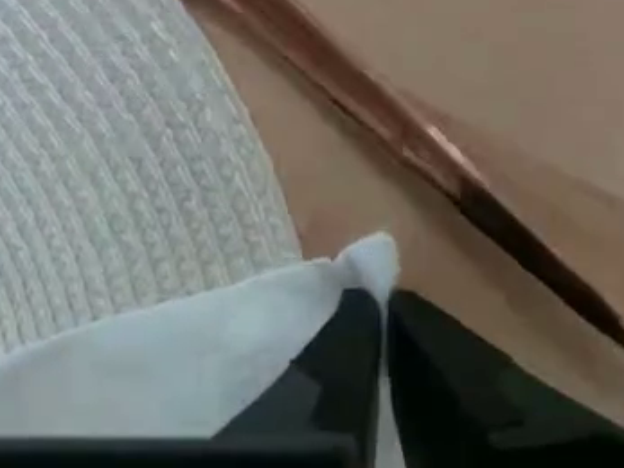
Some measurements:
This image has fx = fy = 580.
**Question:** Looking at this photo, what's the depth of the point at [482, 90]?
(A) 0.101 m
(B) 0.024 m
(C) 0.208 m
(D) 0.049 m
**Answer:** A

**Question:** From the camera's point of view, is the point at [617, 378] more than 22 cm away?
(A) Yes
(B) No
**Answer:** B

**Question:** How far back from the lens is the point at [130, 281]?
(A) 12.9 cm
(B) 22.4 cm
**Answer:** A

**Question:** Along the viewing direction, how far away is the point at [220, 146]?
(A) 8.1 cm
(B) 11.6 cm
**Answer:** B

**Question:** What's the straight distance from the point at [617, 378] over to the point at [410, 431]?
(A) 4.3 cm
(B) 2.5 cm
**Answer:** A

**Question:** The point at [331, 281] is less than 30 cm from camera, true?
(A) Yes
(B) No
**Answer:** A

